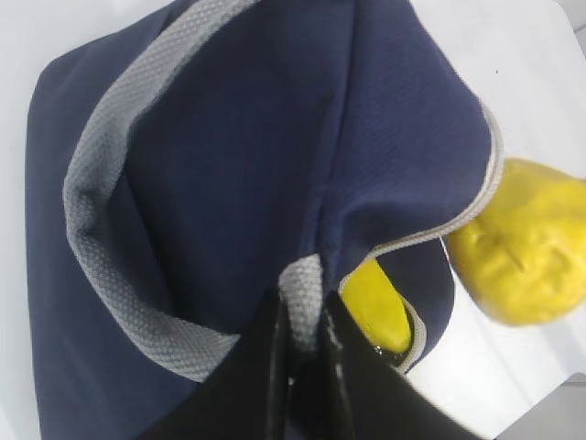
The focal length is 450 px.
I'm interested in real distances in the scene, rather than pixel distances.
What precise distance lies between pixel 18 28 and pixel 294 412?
0.35 m

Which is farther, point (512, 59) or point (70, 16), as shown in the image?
point (512, 59)

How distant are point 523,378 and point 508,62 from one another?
0.41m

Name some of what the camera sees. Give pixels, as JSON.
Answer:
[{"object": "grey webbing handle", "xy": [102, 183]}]

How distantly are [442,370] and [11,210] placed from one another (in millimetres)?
430

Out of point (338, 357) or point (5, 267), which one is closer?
point (338, 357)

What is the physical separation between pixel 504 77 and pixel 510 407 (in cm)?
40.6

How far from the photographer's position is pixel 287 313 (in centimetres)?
10.1

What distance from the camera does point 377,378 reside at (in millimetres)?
77

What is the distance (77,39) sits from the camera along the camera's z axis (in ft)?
1.15

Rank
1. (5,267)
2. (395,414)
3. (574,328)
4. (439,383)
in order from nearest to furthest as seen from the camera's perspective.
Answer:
(395,414)
(5,267)
(439,383)
(574,328)

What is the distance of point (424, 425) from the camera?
63mm

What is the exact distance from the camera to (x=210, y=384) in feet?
0.25

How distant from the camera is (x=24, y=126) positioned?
314mm

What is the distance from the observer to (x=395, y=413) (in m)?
0.07

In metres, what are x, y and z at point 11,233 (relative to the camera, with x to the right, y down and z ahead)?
(-0.182, 0.018, 0.294)

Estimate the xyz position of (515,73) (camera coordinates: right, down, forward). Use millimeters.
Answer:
(298, -175, 607)

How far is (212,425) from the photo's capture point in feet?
0.21
